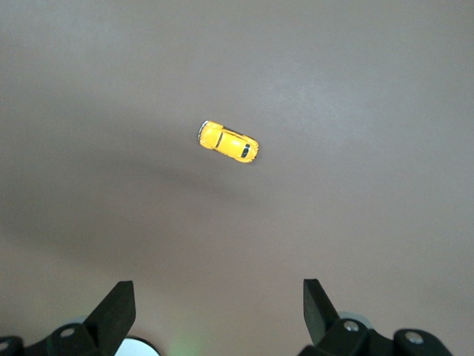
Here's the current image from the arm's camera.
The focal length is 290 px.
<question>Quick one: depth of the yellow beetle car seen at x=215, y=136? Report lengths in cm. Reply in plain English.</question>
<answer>Depth: 49.2 centimetres.</answer>
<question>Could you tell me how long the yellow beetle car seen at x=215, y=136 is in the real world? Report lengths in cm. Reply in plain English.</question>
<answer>around 10.8 centimetres</answer>
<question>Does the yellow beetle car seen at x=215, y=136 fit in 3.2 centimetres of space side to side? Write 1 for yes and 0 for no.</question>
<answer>0</answer>
